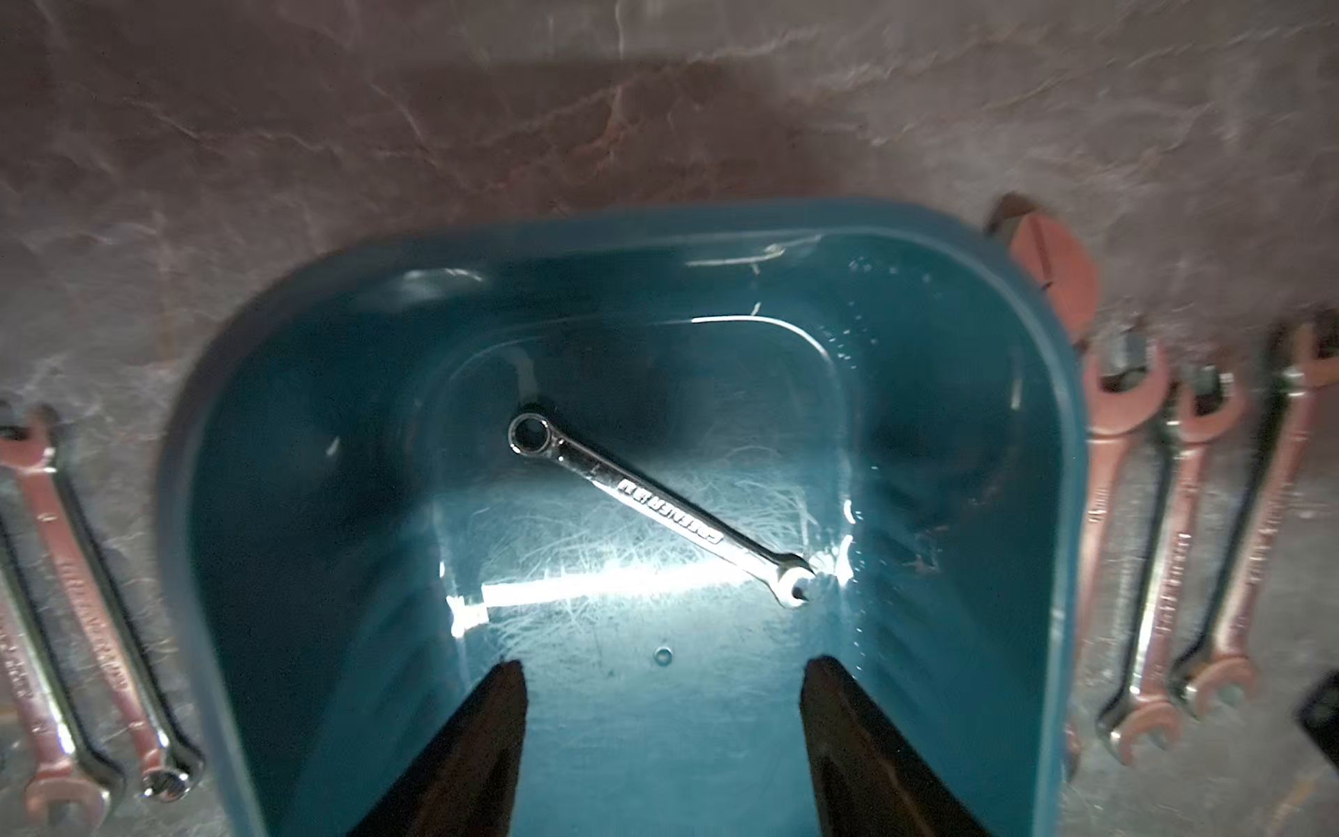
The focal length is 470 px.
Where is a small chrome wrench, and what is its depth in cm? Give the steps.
Position in the image: (537, 440)
Edge pixels: (512, 421), (804, 588)
Size in the image = sqrt((804 - 512)**2 + (588 - 421)**2) = 336 px
Actual size ~ 11.1 cm
Distance from the camera = focal length * actual size / size in the image = 470 * 11.1 / 336 = 15.5 cm
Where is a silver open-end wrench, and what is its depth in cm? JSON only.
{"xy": [1141, 713], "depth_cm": 19.5}
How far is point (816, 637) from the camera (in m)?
0.167
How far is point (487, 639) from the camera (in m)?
0.152
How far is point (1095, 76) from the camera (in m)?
0.145
